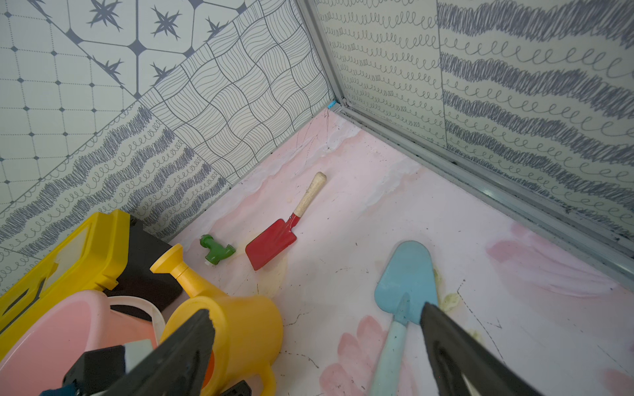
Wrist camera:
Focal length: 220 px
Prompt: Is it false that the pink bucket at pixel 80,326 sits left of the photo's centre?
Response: no

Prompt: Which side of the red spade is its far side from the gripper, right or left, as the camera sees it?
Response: left

